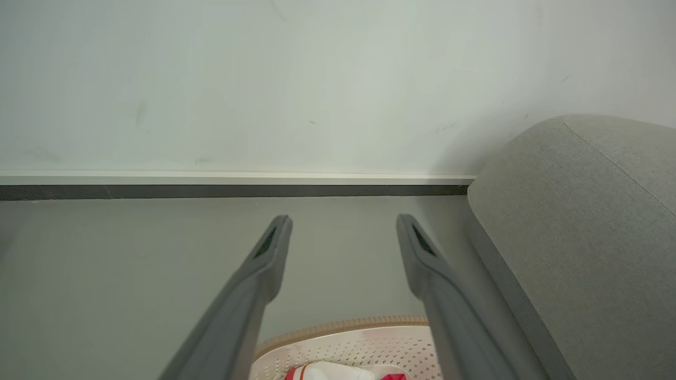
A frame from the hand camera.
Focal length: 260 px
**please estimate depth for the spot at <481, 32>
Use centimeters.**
41.7 centimeters

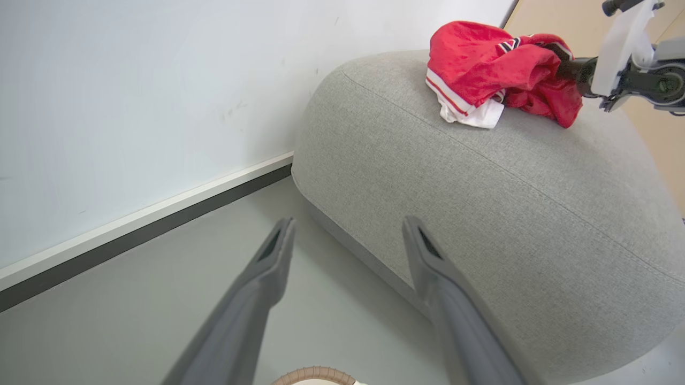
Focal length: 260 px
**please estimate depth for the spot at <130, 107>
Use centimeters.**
32.4 centimeters

